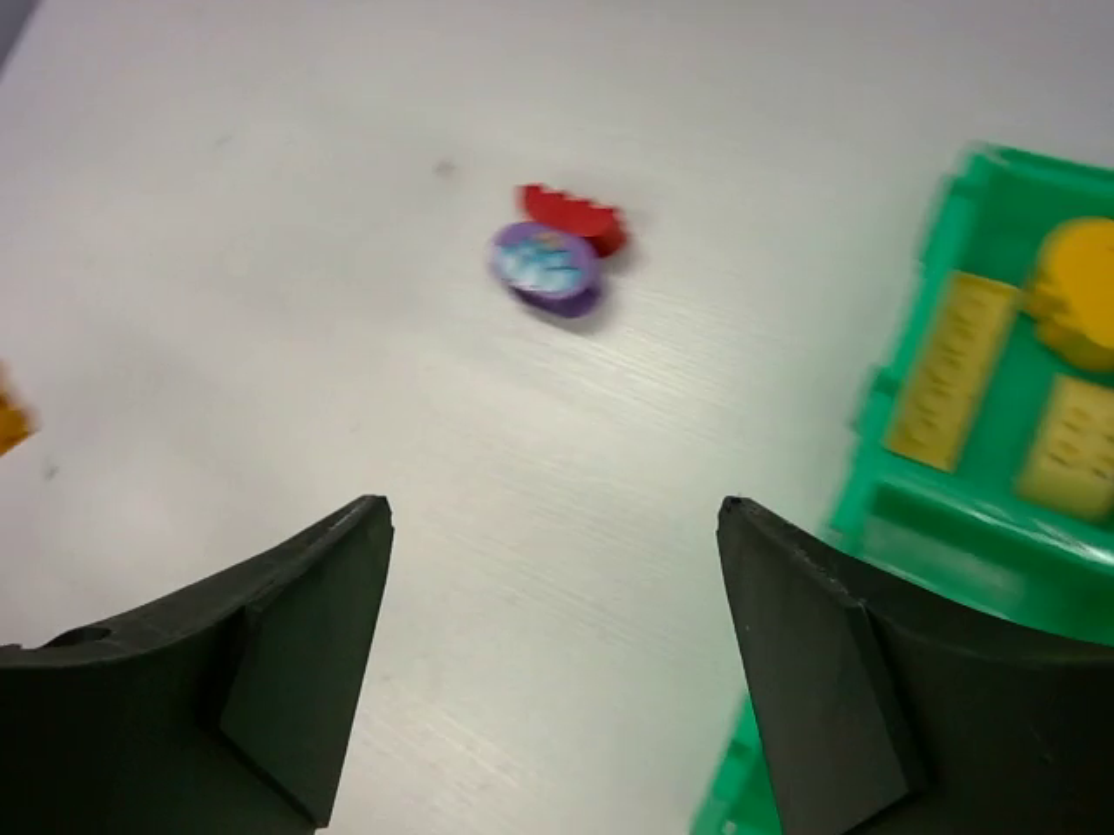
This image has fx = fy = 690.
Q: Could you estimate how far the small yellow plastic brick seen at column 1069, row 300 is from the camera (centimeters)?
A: 29.1 cm
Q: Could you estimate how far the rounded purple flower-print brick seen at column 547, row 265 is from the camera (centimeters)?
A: 37.3 cm
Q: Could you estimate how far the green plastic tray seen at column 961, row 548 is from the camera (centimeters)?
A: 30.1 cm
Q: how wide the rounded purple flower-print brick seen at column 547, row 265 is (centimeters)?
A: 4.2 cm
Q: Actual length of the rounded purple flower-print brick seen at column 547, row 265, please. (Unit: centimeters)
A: 6.3 cm
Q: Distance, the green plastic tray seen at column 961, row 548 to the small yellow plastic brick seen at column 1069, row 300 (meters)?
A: 0.117 m
